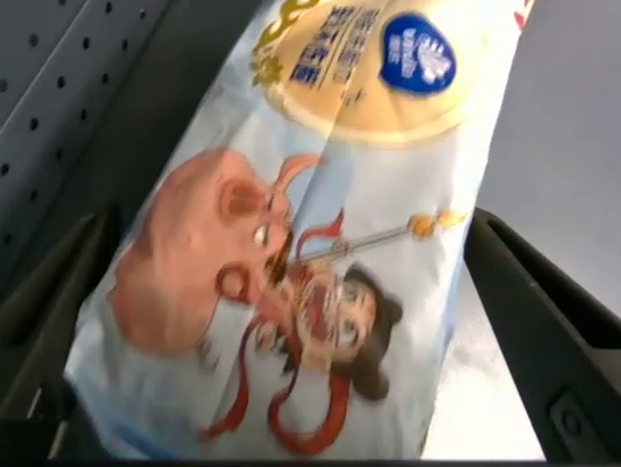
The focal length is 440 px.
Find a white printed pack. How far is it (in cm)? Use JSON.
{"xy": [266, 322], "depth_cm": 8.9}
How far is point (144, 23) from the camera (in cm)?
25.3
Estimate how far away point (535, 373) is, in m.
0.090
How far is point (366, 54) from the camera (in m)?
0.110
